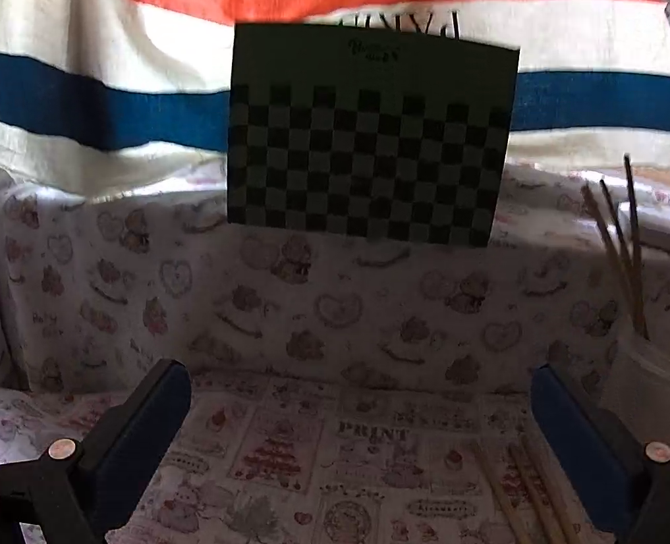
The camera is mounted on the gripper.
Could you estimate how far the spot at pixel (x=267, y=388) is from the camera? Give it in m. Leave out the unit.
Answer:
0.318
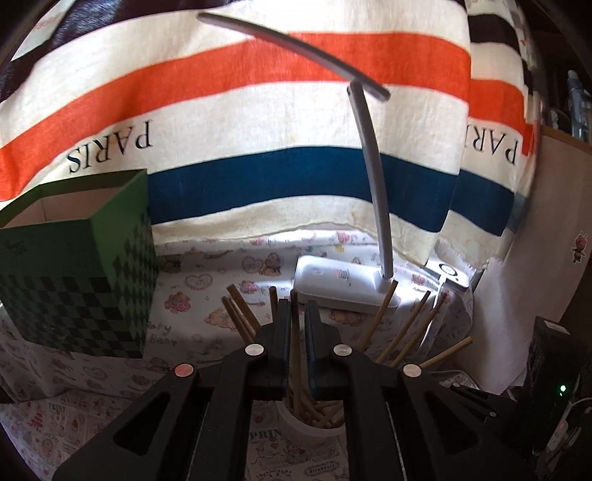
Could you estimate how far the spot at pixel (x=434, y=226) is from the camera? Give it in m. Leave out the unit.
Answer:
0.202
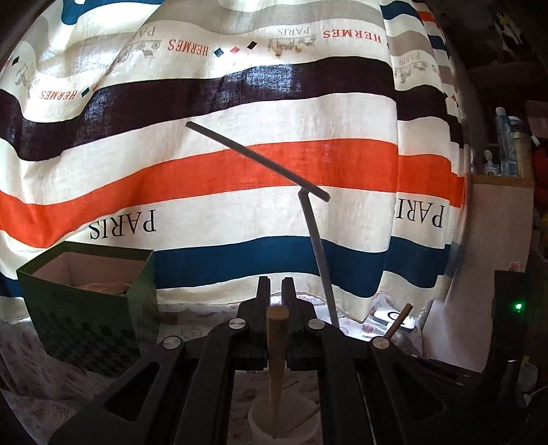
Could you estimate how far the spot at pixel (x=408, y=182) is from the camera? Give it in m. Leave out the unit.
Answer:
0.287
